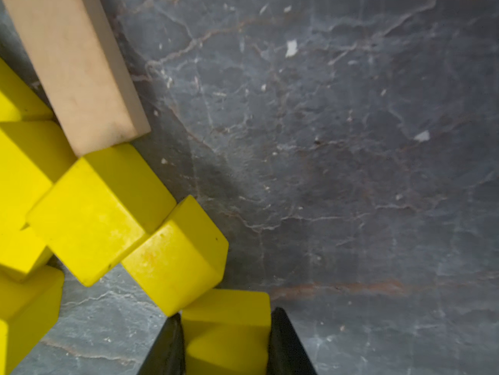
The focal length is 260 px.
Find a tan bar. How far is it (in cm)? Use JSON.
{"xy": [71, 51], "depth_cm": 8.2}
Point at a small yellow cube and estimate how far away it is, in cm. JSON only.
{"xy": [226, 346], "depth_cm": 8.5}
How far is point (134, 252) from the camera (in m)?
0.084
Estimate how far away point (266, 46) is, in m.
0.088
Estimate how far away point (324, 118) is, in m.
0.091
